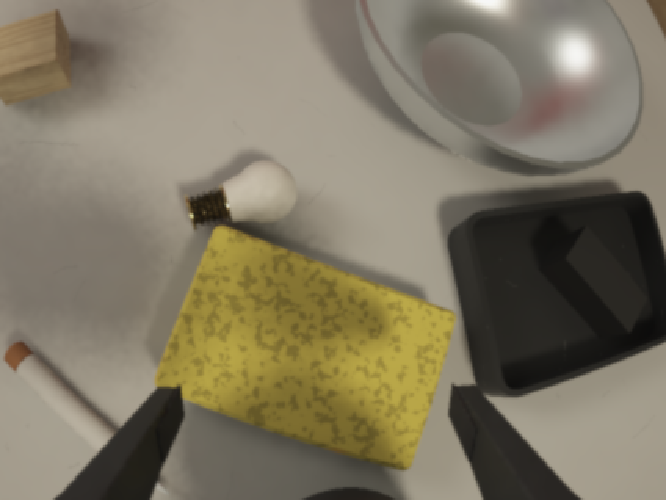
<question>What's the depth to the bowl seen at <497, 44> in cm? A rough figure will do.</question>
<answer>27 centimetres.</answer>
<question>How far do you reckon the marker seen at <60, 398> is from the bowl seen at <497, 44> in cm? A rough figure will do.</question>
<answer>30 centimetres.</answer>
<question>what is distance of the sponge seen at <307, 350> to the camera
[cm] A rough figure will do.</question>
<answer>19 centimetres.</answer>
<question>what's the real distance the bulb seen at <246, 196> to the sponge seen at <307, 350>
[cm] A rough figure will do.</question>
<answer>7 centimetres.</answer>
